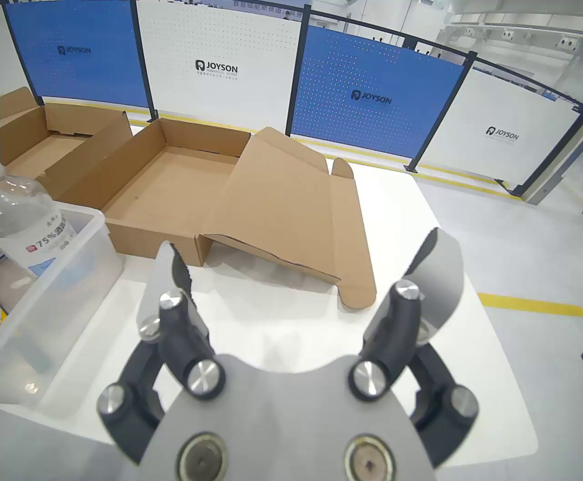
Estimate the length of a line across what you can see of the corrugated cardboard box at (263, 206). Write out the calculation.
Actual size ≈ 48.1 cm
Edges: (95, 166), (364, 230)
Apparent size = √((364 − 95)² + (230 − 166)²) = 277 px
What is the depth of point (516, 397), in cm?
25.0
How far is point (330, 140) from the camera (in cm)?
241.7
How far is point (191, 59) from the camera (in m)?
1.95
